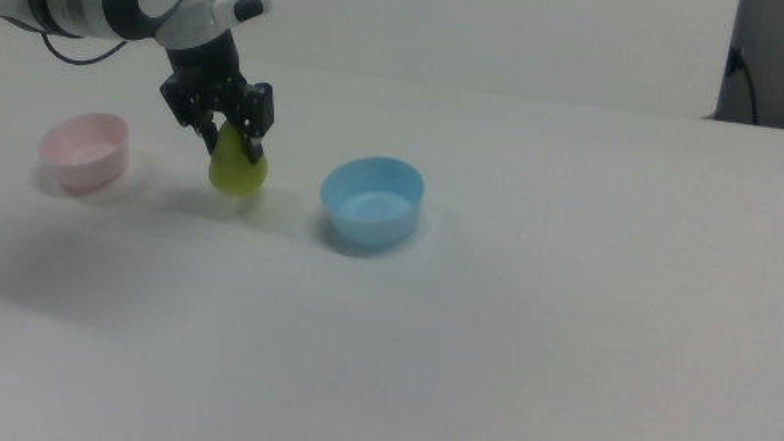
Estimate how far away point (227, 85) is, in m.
1.06
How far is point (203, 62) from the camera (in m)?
1.03
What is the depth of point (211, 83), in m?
1.04
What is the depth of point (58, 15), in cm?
92.2
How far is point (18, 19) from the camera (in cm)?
95.3
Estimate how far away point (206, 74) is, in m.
1.04
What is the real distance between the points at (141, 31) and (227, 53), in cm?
14.8
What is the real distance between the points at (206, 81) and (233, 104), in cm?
5.1
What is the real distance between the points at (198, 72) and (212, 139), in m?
0.13
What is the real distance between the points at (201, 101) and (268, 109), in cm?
7.7
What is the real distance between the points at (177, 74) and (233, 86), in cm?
6.2
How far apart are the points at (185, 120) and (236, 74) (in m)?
0.11
